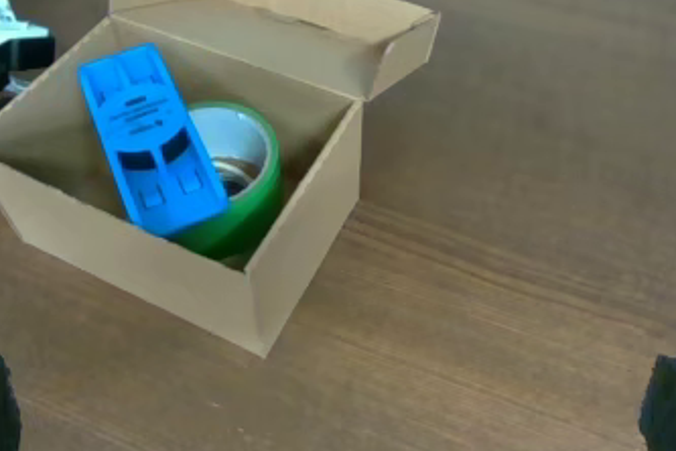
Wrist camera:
- How much further along its pointing direction must the tool tip go to reach the level of the green tape roll @ column 234, row 131?
A. 32.1 centimetres
B. 21.1 centimetres
C. 74.1 centimetres
D. 48.8 centimetres
- A.
- How much further along its pointing direction must the tool tip go to reach the level of the blue case @ column 167, row 179?
A. 25.9 centimetres
B. 51.6 centimetres
C. 13.0 centimetres
- A.
- Is the closest approach of the TCP's axis to the green tape roll @ column 234, row 131 within 5 centimetres?
A. Yes
B. No
- B.
- Am I to the right of the blue case @ column 167, row 179, meaning I should slide left?
A. Yes
B. No
- A.
